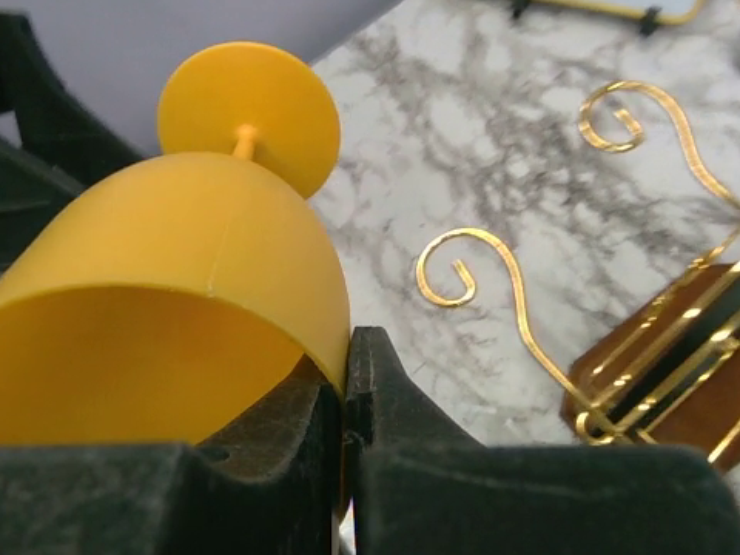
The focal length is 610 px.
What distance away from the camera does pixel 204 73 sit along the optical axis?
0.232m

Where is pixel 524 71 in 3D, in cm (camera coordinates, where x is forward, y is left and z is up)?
(67.6, -17.5, 23.3)

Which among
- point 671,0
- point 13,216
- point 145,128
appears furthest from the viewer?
point 145,128

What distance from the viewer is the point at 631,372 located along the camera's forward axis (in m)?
0.286

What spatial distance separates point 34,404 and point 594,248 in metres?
0.528

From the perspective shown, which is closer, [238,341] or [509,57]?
[238,341]

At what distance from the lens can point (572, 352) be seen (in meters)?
0.542

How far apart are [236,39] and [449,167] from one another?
30.0 cm

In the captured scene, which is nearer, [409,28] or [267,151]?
[267,151]

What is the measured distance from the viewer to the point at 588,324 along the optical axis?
0.548m

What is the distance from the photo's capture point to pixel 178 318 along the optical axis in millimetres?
167

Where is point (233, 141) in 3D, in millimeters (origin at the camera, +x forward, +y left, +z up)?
(244, 55, 55)

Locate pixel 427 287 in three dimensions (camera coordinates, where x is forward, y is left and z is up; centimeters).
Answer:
(59.7, -5.7, -1.0)

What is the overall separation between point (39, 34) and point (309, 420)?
634 millimetres

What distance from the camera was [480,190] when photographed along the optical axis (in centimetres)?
62.9

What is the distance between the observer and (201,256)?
0.106 m

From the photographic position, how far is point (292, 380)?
10.8 centimetres

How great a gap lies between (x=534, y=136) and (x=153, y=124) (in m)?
0.444

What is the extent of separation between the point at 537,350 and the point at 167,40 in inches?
20.05

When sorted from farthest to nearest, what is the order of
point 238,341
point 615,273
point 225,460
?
point 615,273
point 238,341
point 225,460

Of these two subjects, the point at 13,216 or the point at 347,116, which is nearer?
the point at 13,216

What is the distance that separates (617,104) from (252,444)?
2.139 feet

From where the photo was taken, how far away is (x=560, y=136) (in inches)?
24.91
